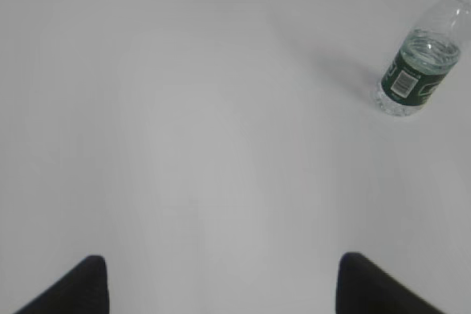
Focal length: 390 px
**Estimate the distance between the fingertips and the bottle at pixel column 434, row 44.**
40.9 centimeters

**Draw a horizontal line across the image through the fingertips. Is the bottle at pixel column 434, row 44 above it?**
yes

